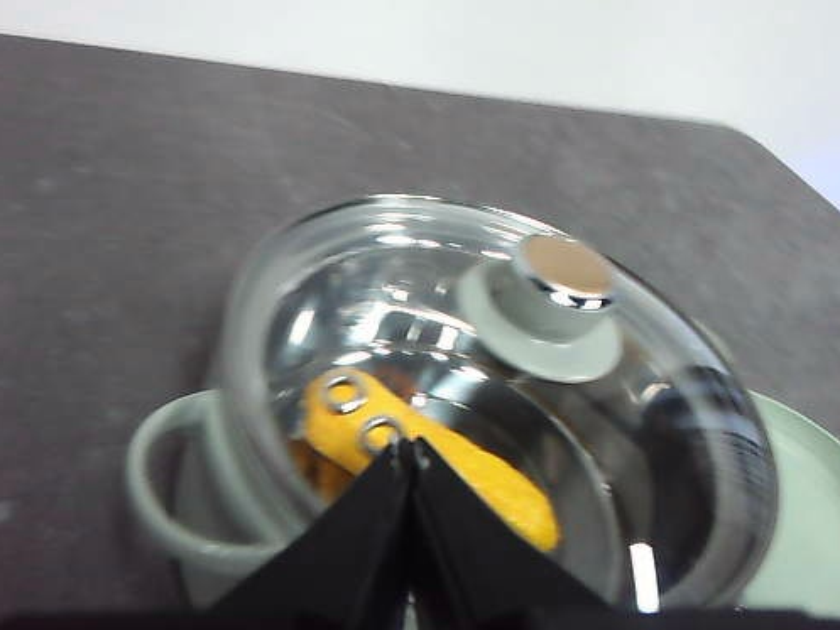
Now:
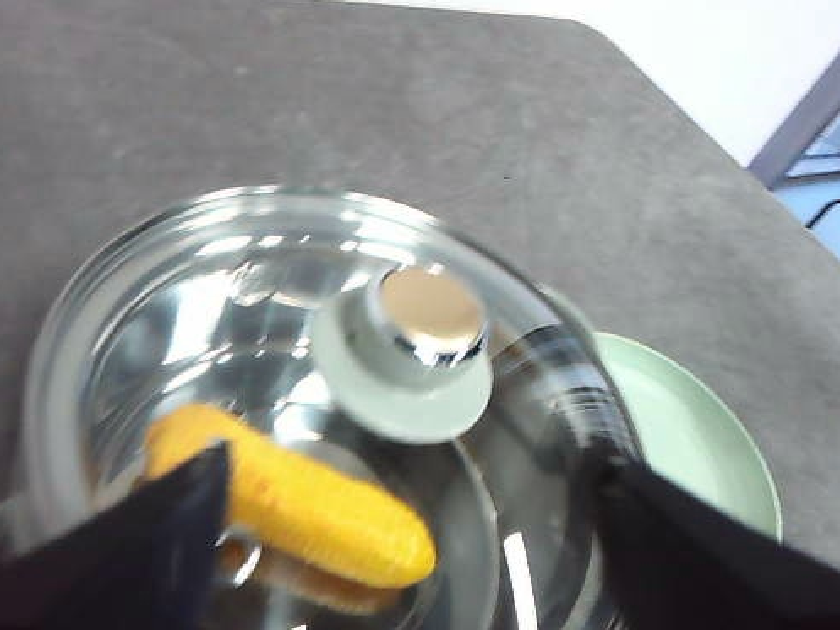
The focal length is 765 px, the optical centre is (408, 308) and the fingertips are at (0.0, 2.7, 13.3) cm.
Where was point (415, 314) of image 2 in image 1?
[553, 272]
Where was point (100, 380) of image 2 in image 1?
[278, 338]
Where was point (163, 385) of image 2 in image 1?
[324, 363]
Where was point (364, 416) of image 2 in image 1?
[502, 355]
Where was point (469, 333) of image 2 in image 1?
[599, 292]
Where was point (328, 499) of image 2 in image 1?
[459, 458]
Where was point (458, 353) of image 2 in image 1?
[589, 300]
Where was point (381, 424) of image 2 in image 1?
[517, 363]
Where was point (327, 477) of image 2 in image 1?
[458, 441]
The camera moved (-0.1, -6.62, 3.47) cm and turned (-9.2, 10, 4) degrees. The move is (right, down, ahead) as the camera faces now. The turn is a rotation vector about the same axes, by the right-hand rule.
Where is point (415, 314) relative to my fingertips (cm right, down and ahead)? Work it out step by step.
Same point in image 1: (553, 272)
Lens distortion: small
Without the rotation = (553, 272) rotated by (9.2, -10, -4) degrees = (412, 143)
Parallax in y = 143 - 314 = -171 px
Pixels from centre = 143 - 308 = -165 px
Depth = (focal length * move down - pixels from centre * move ahead) / parallax = (765 * (-6.62) - (-165) * 3.47) / (-171) = (-5064.3 - (-572.55)) / (-171) = -4491.75 / (-171) = 26.3 cm
Right of the camera = (x - centre x) * depth / focal length = (415 - 408) * 26.3 / 765 = 0.2 cm
Down from the camera = (y - centre y) * depth / focal length = (314 - 308) * 26.3 / 765 = 0.2 cm
Offset = (right, down, depth) - fingertips = (0.2, 0.2, 26.3) - (0.0, 2.7, 13.3) = (0.2, -2.5, 13.0) cm
Would closing now pinch that exact spot? no
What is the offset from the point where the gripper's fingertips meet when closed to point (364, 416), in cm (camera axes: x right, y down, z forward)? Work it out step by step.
Same point in image 1: (502, 355)
Lens distortion: small
Without the rotation = (502, 355) rotated by (9.2, -10, -4) degrees = (367, 230)
Parallax in y = 230 - 416 = -186 px
Pixels from centre = 230 - 308 = -78 px
Depth = (focal length * move down - pixels from centre * move ahead) / parallax = (765 * (-6.62) - (-78) * 3.47) / (-186) = (-5064.3 - (-270.66)) / (-186) = -4793.64 / (-186) = 25.8 cm
Right of the camera = (x - centre x) * depth / focal length = (364 - 408) * 25.8 / 765 = -1.5 cm
Down from the camera = (y - centre y) * depth / focal length = (416 - 308) * 25.8 / 765 = 3.6 cm
Offset = (right, down, depth) - fingertips = (-1.5, 3.6, 25.8) - (0.0, 2.7, 13.3) = (-1.5, 0.9, 12.5) cm
Would closing now pinch that exact spot? no
